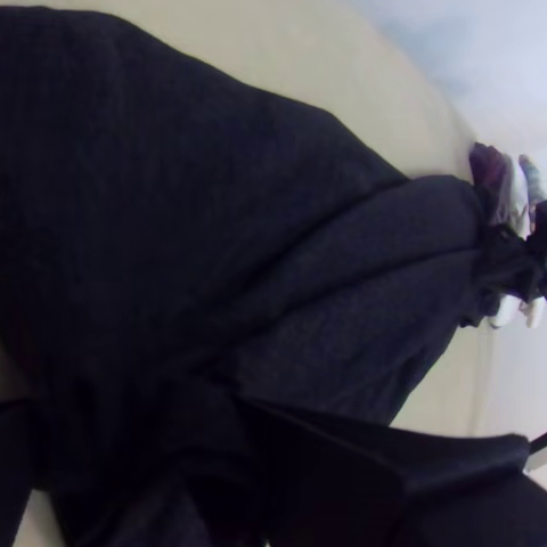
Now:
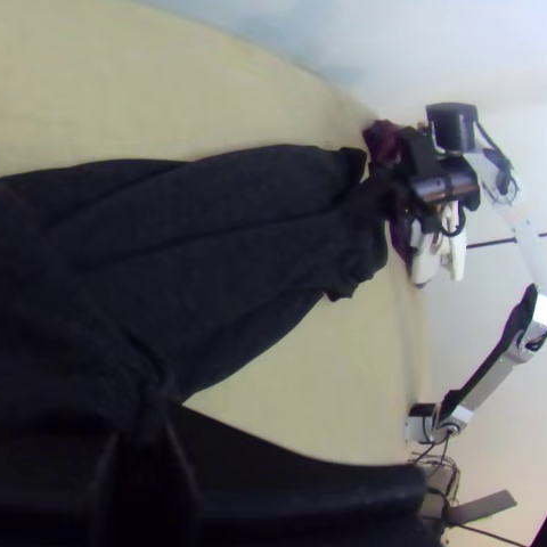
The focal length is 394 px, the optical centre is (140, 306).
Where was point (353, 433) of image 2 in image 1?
hidden
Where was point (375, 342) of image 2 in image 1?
[458, 392]
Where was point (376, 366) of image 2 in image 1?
[453, 417]
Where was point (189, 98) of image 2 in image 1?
[357, 93]
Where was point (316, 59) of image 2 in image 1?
[437, 63]
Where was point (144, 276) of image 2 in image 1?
[319, 367]
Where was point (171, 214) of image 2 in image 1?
[349, 266]
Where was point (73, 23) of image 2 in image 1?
out of view
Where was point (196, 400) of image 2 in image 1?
hidden
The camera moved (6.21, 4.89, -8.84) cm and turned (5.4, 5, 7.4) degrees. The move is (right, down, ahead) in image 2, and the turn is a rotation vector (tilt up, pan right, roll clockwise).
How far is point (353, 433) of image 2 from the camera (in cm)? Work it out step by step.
In image 1: hidden, so can't triangulate
Depth ≈ 45.2 cm
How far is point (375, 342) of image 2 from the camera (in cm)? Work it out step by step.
In image 1: (458, 392)
Lens distortion: too large to triangulate
Depth ≈ 52.1 cm
